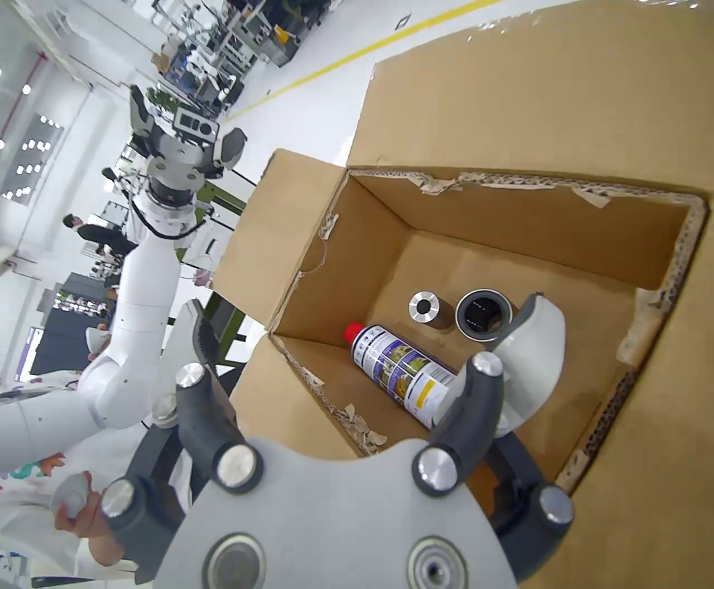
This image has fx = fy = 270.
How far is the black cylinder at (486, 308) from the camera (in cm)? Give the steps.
Real size ≈ 5.5 cm
Endpoints: (467, 337), (498, 292)
Size in pixels = sqrt((498 - 467)^2 + (337 - 292)^2) = 55 px
Distance = focal length * real size / size in pixels = 270 * 5.5 / 55 = 27.0 cm
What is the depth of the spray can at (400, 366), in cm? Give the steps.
Real size ≈ 5.8 cm
Endpoints: (384, 388), (415, 349)
Size in pixels = sqrt((415 - 384)^2 + (388 - 349)^2) = 50 px
Distance = focal length * real size / size in pixels = 270 * 5.8 / 50 = 31.3 cm
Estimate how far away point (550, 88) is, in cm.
15.9
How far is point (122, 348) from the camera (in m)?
0.426
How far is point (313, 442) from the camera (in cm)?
22.5
